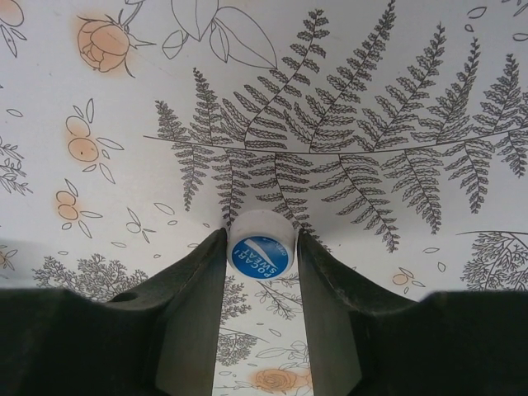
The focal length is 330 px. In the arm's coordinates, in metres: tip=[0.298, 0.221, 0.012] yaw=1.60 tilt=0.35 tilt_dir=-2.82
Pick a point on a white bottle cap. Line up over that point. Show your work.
White bottle cap: at (261, 246)
Spot straight below the gripper: (261, 238)
Error right in the image ≈ 0.002 m
Error up in the image ≈ 0.006 m (as if seen from straight overhead; perspective puts the point's pixel below the landing spot)
Image right, in the arm's axes = (cos(yaw), sin(yaw)) = (cos(1.60), sin(1.60)) = (-0.029, 1.000)
Image up, in the arm's axes = (-sin(yaw), cos(yaw)) = (-1.000, -0.029)
Move = error right * image right + error up * image up = 0.002 * (-0.029, 1.000) + 0.006 * (-1.000, -0.029) = (-0.006, 0.002) m
Target = tip + move = (0.298, 0.221) + (-0.006, 0.002) = (0.292, 0.223) m
Distance to move = sqrt((-0.006)^2 + 0.002^2) = 0.006 m
Lined up before moving (within 0.02 m)? 0.006 < 0.02, so yes
